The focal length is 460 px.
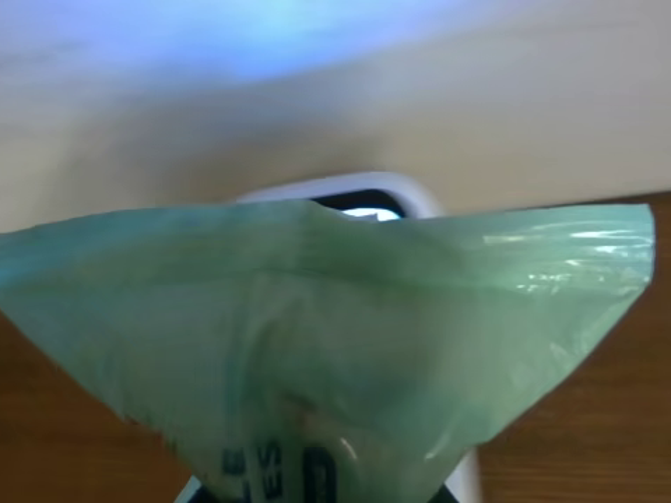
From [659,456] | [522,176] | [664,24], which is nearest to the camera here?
[664,24]

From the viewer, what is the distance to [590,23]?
148mm

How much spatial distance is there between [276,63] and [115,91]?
6.6 centimetres

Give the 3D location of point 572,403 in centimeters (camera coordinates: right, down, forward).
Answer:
(9.7, 6.2, 18.9)

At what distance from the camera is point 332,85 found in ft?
0.56

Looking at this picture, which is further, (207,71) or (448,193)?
(448,193)

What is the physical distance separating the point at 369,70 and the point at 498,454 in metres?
0.16

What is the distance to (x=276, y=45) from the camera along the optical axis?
15.5 centimetres

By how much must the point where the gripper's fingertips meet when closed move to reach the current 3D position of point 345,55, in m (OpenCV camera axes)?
(0.007, -0.104, 0.064)

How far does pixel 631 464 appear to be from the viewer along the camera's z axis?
17.4 cm

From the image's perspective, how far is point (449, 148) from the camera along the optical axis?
0.20m

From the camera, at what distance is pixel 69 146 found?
20.3cm

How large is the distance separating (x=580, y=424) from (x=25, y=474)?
0.944 feet

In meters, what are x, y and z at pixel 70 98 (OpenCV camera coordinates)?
(-0.106, -0.062, 0.177)

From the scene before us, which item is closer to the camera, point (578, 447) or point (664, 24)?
point (664, 24)

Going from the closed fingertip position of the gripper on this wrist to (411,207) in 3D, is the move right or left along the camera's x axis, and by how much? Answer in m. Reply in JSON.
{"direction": "right", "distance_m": 0.028}

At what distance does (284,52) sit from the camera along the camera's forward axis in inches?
6.21

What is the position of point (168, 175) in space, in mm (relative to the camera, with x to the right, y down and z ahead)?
(-83, -38, 223)

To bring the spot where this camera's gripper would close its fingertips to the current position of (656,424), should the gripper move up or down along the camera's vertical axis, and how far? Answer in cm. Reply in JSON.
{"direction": "down", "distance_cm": 3.2}

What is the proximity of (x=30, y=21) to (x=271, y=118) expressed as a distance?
0.290ft

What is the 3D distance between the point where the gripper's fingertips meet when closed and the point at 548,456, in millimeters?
133

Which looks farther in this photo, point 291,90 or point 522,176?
point 522,176

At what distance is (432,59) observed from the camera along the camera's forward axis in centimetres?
16.1

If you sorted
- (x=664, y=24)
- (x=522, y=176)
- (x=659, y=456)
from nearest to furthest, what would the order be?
(x=664, y=24) < (x=659, y=456) < (x=522, y=176)

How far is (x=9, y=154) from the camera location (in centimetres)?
20.9

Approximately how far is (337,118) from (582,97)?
95mm
